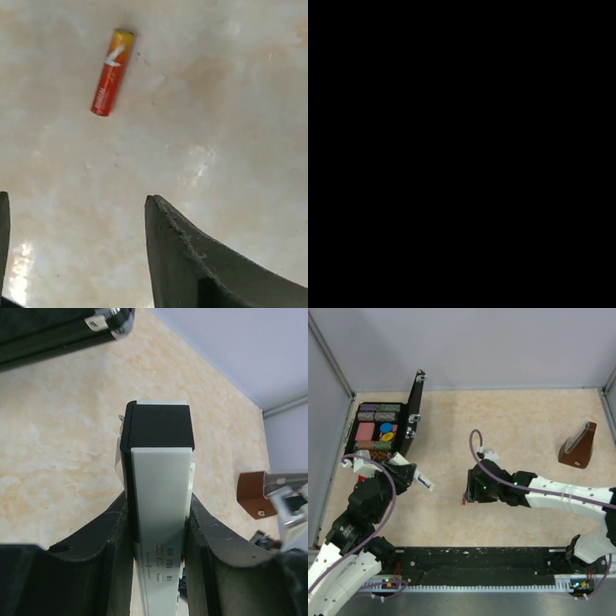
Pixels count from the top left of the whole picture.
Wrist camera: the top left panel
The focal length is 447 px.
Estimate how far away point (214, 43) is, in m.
0.203
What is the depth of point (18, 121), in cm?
25.8
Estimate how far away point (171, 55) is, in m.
0.212
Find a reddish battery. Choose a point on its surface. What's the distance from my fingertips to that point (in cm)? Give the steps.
Where the fingertips would meet: pixel (76, 203), depth ~ 14.9 cm
Reddish battery: pixel (112, 73), depth ~ 21.8 cm
Forward = object depth - fingertip depth = 21.8 - 14.9 = 6.9 cm
Right of the fingertips ~ 1.6 cm
Down from the fingertips ~ -5.4 cm
Straight-line distance = sqrt(forward**2 + right**2 + down**2) = sqrt(6.9**2 + 1.6**2 + (-5.4)**2) = 8.9 cm
